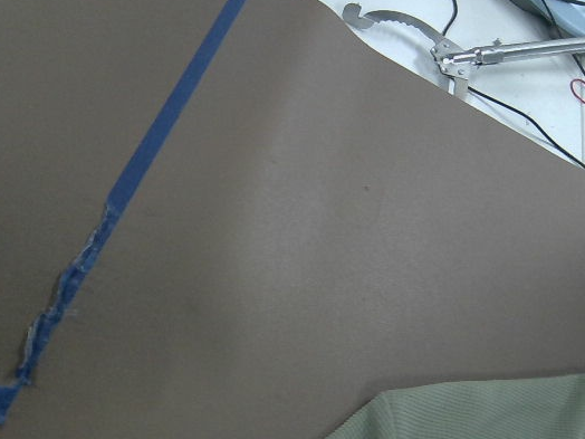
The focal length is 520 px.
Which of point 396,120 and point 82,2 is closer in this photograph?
point 82,2

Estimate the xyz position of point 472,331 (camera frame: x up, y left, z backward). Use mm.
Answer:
(-64, -103, -296)

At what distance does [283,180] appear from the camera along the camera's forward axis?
0.291 metres

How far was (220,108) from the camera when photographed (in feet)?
0.971

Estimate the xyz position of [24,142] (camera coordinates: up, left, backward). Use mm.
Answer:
(36, 126, -243)

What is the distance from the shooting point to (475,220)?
336mm

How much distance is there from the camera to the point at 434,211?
0.326 m

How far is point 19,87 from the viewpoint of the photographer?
0.834ft

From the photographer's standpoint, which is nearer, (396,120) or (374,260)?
(374,260)

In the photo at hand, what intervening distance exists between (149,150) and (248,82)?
0.264 feet

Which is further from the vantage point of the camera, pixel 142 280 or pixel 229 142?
pixel 229 142

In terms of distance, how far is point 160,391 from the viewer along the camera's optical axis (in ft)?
0.717

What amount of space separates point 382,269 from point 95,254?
5.95 inches

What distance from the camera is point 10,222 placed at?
224mm

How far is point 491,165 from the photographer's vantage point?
0.366m

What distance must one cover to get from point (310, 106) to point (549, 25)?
1.755 feet

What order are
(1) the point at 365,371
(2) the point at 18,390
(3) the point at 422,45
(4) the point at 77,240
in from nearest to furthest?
1. (2) the point at 18,390
2. (4) the point at 77,240
3. (1) the point at 365,371
4. (3) the point at 422,45

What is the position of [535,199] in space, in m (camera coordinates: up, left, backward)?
(0.014, -0.172, -0.369)

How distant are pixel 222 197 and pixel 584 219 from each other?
10.75 inches

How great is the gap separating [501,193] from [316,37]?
165 millimetres

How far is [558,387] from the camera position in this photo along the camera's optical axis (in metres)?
0.302

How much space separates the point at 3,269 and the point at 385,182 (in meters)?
0.211

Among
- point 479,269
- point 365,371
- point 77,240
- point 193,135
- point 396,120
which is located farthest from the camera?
point 396,120
